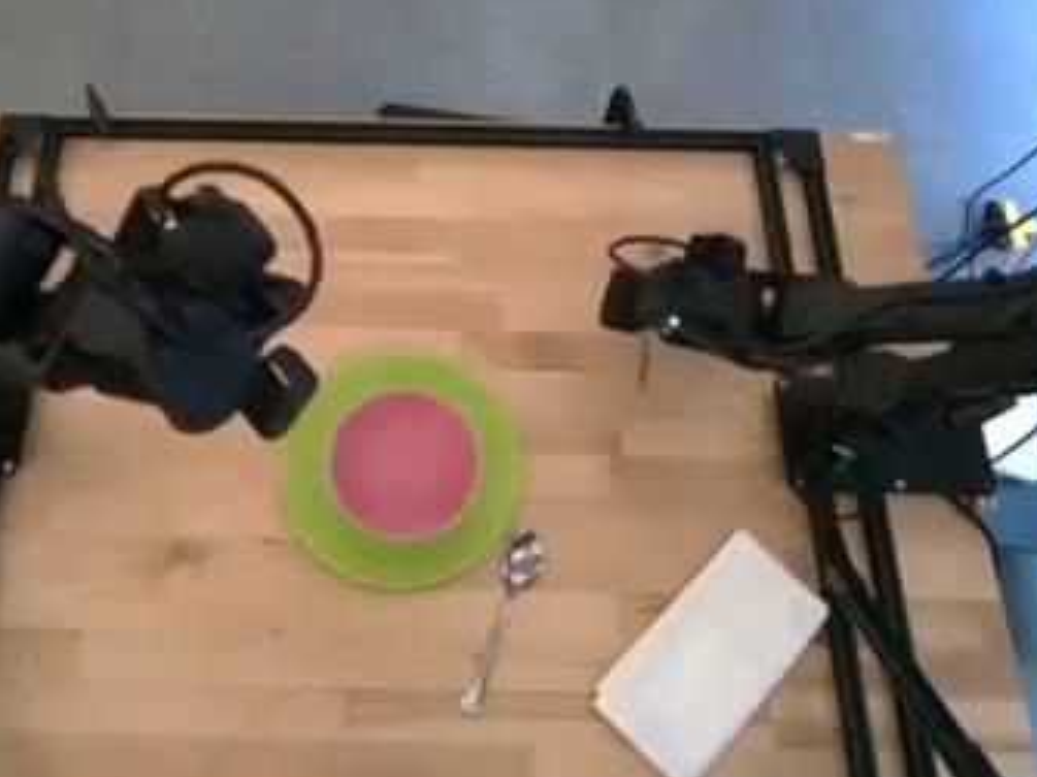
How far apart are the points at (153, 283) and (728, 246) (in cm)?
62.7
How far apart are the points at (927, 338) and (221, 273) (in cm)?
57.4
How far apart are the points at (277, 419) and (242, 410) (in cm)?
2.8
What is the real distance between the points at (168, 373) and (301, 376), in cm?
11.7
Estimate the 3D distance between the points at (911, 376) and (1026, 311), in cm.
18.1
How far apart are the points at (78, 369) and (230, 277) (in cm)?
10.1
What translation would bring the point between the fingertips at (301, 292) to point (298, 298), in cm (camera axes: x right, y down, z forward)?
0.0, 0.4, -2.1
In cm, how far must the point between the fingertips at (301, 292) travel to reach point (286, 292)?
2.8
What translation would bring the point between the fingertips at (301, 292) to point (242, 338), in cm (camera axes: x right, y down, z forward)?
-3.1, 2.9, -7.3
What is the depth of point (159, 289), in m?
0.57
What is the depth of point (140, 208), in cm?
63.5
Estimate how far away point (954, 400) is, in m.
0.86
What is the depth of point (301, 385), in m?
0.58
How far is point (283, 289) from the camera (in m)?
0.68
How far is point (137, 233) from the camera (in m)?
0.64
